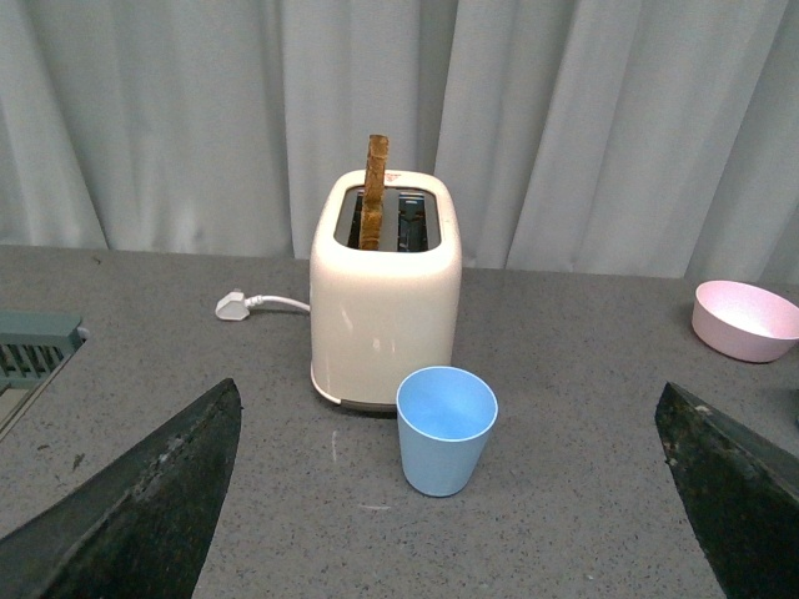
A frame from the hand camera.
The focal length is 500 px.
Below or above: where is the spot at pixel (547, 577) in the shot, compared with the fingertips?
below
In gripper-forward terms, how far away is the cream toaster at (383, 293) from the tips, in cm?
approx. 26.6 centimeters
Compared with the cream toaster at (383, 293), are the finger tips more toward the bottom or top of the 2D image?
bottom
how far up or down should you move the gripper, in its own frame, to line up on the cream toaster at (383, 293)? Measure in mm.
down 117 millimeters
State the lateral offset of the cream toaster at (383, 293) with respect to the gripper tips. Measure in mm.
left 20 millimeters
